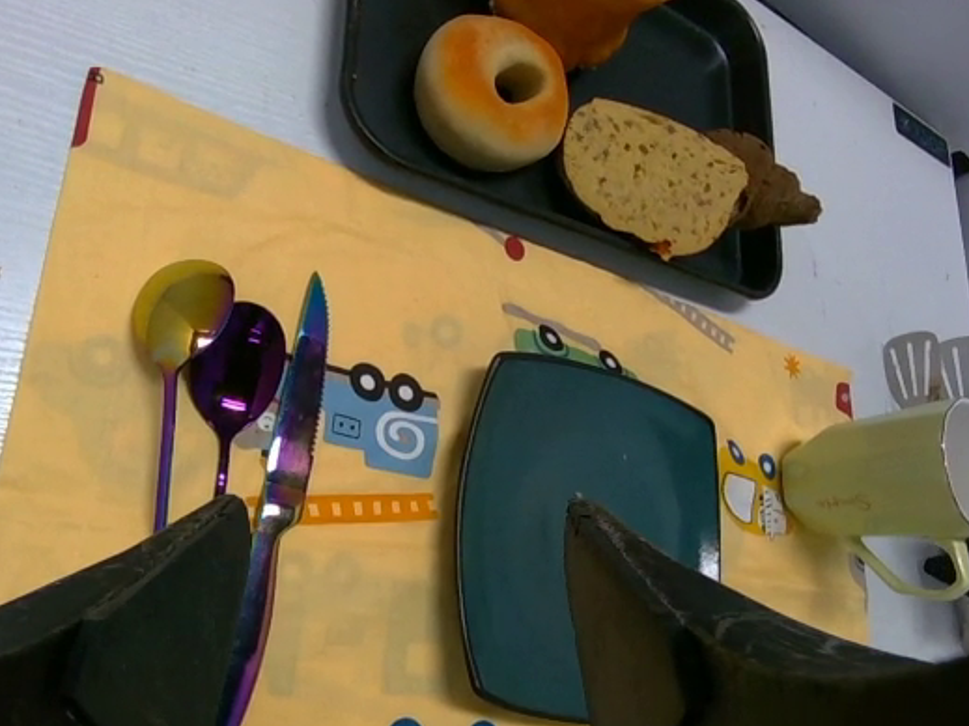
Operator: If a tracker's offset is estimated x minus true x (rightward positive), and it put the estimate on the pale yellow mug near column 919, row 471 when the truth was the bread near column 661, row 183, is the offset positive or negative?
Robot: positive
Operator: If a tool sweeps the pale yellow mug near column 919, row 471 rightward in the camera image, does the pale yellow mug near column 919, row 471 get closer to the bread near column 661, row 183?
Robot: no
